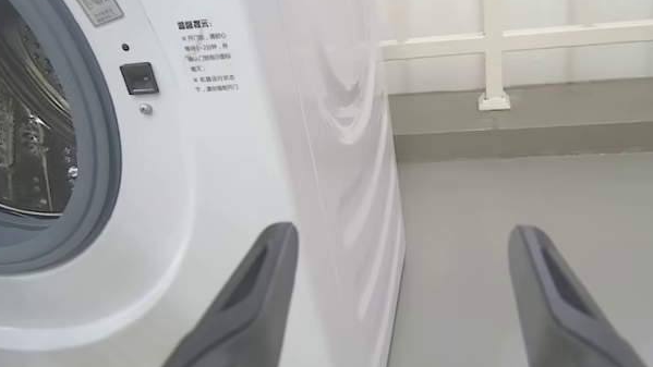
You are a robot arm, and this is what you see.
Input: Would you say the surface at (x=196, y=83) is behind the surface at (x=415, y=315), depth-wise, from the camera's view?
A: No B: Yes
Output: A
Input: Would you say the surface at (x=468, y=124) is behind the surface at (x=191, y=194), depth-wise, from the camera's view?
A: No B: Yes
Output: B
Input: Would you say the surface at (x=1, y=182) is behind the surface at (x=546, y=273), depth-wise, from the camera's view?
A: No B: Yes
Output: B
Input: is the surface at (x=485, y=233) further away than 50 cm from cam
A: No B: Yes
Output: B
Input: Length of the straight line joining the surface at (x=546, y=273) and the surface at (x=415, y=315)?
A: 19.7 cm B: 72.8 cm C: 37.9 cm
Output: B
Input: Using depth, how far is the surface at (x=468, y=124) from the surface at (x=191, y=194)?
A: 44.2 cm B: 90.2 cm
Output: B
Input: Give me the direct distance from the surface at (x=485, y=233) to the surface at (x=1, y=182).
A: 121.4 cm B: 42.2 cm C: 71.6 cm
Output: C
